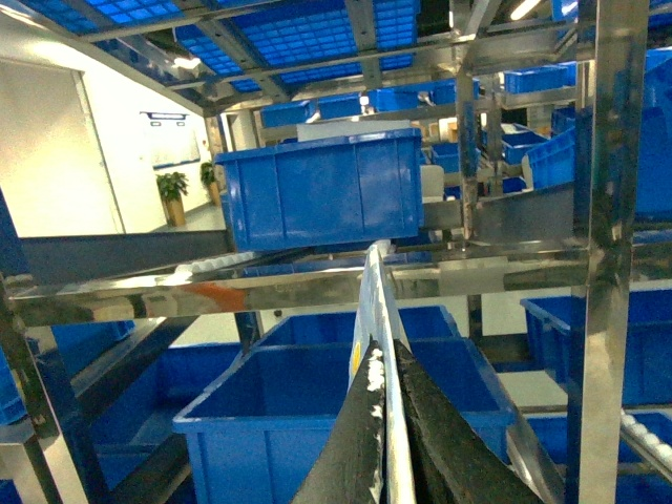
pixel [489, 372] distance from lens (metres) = 0.678
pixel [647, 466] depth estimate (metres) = 0.713
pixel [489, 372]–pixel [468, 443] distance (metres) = 0.665
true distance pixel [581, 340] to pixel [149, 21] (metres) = 0.751
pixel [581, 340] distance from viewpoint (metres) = 0.408
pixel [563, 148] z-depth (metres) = 0.841
